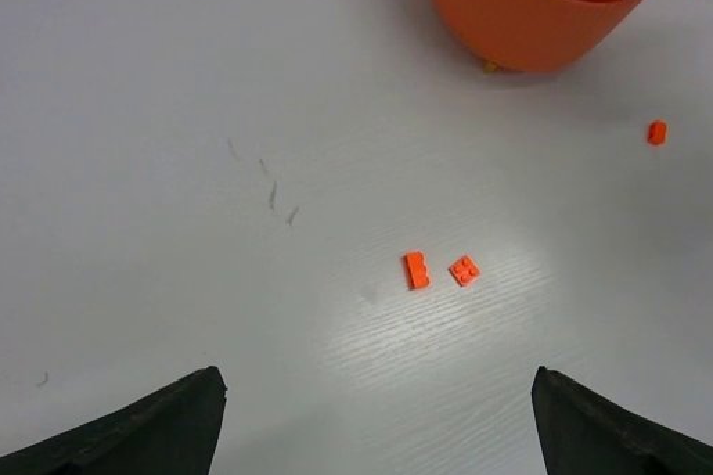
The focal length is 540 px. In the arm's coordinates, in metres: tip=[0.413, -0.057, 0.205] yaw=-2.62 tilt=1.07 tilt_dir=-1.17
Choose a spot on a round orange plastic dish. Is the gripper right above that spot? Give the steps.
Round orange plastic dish: at (528, 27)
Going straight down, the gripper lands at: (320, 403)
Error right in the image ≈ 0.118 m
Error up in the image ≈ 0.227 m
Image right, in the arm's axes = (cos(yaw), sin(yaw)) = (cos(-2.62), sin(-2.62)) = (-0.867, -0.498)
Image up, in the arm's axes = (-sin(yaw), cos(yaw)) = (0.498, -0.867)
Move = error right * image right + error up * image up = 0.118 * (-0.867, -0.498) + 0.227 * (0.498, -0.867) = (0.011, -0.256) m
Goal = tip + move = (0.413, -0.057) + (0.011, -0.256) = (0.424, -0.313) m
Distance to move = sqrt(0.011^2 + (-0.256)^2) = 0.256 m
Lined up (within 0.02 m)? 0.256 >= 0.02, so no
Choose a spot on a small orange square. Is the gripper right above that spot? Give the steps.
Small orange square: at (464, 269)
Going straight down, the gripper lands at: (320, 403)
Error right in the image ≈ 0.095 m
Error up in the image ≈ 0.089 m
Image right, in the arm's axes = (cos(yaw), sin(yaw)) = (cos(-2.62), sin(-2.62)) = (-0.867, -0.498)
Image up, in the arm's axes = (-sin(yaw), cos(yaw)) = (0.498, -0.867)
Move = error right * image right + error up * image up = 0.095 * (-0.867, -0.498) + 0.089 * (0.498, -0.867) = (-0.038, -0.124) m
Goal = tip + move = (0.413, -0.057) + (-0.038, -0.124) = (0.375, -0.181) m
Distance to move = sqrt((-0.038)^2 + (-0.124)^2) = 0.130 m
Lined up (within 0.02 m)? 0.130 >= 0.02, so no
